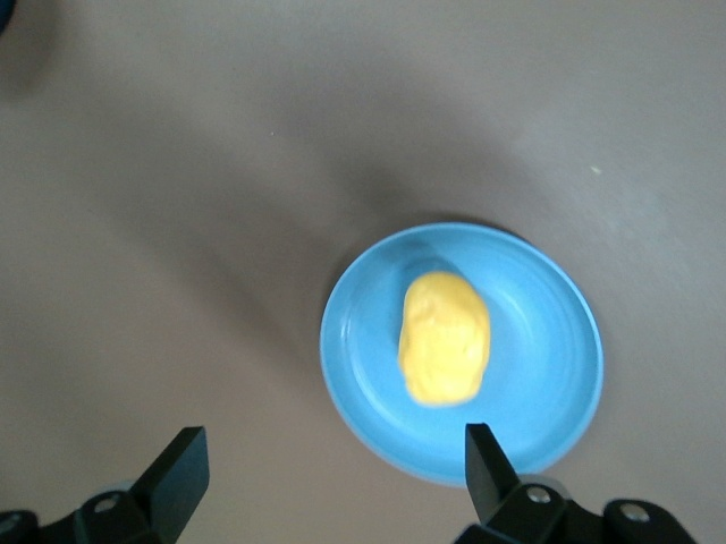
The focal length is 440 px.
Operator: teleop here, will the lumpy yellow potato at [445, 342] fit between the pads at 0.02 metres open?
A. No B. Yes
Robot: A. No
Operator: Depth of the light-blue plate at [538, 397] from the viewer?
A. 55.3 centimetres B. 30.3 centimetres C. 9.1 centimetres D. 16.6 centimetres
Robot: B. 30.3 centimetres
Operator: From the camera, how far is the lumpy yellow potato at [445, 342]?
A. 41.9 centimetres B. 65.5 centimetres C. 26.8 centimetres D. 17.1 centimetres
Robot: C. 26.8 centimetres
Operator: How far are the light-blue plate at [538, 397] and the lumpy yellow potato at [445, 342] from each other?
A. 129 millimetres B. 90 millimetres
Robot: B. 90 millimetres
